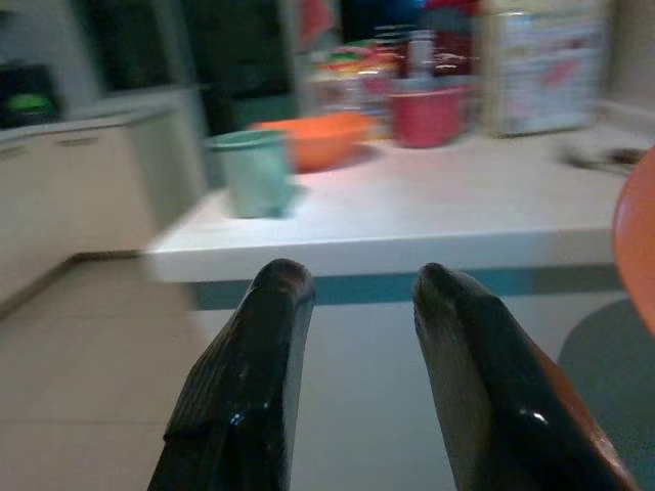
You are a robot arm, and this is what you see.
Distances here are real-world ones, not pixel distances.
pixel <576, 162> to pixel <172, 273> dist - 462 millimetres
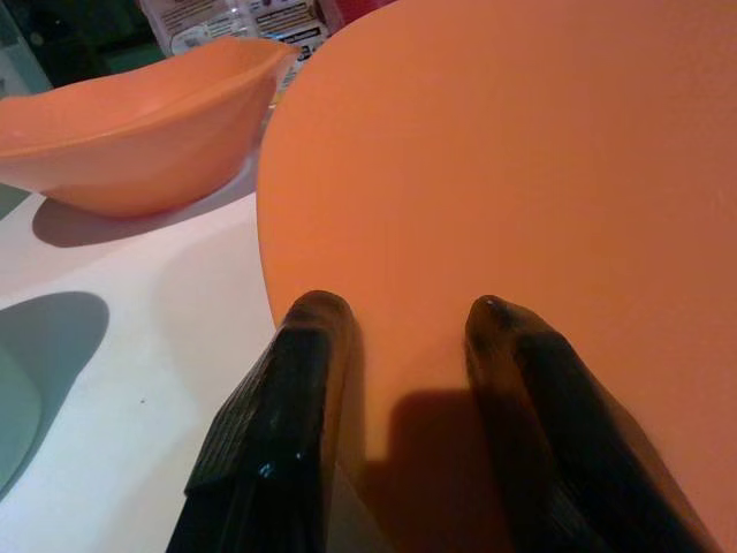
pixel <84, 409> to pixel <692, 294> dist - 165 millimetres
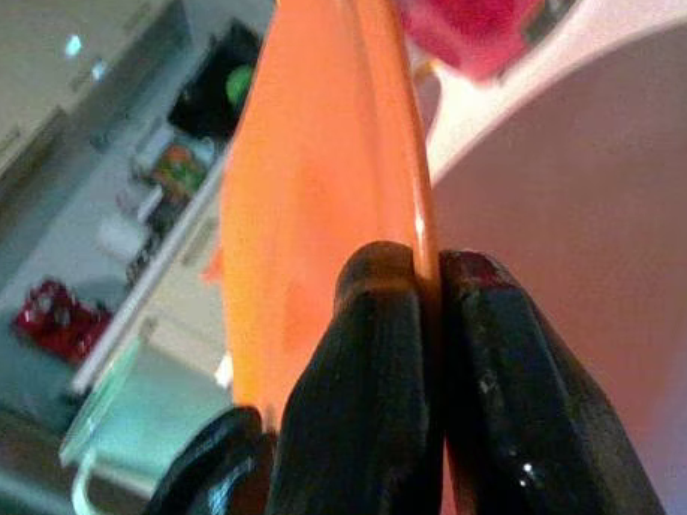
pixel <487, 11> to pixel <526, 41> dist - 26 millimetres
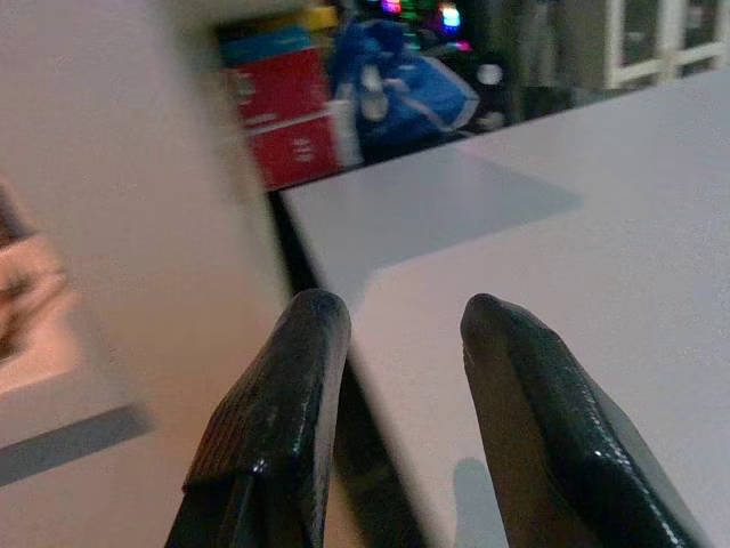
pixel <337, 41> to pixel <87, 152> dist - 756 millimetres
